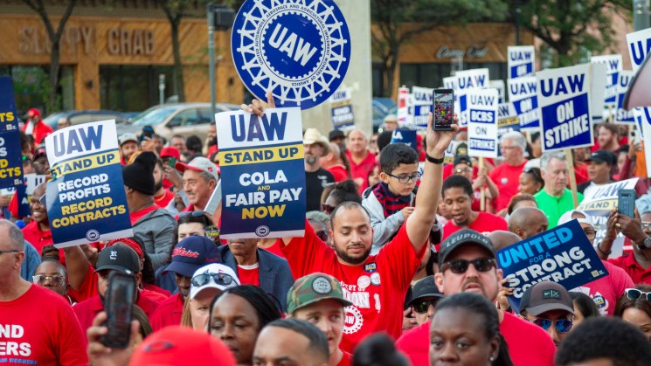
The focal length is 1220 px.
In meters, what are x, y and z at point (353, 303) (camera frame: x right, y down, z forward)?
(0.16, 0.67, 6.80)

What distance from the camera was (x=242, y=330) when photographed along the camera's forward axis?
5063mm

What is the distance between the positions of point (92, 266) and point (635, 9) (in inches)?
329

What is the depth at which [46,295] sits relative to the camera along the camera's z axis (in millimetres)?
6714

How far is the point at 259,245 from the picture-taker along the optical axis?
7878 millimetres

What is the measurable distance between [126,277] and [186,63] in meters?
43.6

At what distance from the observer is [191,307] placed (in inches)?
244

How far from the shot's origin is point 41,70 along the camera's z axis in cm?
4326

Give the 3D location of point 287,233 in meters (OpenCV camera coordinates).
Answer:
(-0.23, 0.31, 7.34)

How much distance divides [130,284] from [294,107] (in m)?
3.92

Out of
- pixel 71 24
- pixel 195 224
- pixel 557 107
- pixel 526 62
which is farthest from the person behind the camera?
pixel 71 24

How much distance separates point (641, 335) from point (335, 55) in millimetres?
4661

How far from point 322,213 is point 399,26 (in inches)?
1716

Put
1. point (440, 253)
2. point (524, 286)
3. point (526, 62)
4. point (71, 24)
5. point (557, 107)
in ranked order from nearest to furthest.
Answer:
point (440, 253) → point (524, 286) → point (557, 107) → point (526, 62) → point (71, 24)

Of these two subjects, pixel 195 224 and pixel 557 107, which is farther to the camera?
pixel 557 107

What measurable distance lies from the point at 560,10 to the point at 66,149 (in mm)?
47055

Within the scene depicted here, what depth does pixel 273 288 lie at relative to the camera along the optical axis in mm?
7071

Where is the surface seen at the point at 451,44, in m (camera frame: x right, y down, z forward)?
(5.93, -6.50, 57.49)

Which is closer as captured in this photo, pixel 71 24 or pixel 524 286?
pixel 524 286

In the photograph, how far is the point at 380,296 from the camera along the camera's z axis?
6.78m

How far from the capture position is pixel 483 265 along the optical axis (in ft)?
18.9

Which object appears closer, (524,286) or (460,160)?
(524,286)

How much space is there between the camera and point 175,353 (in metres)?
3.29
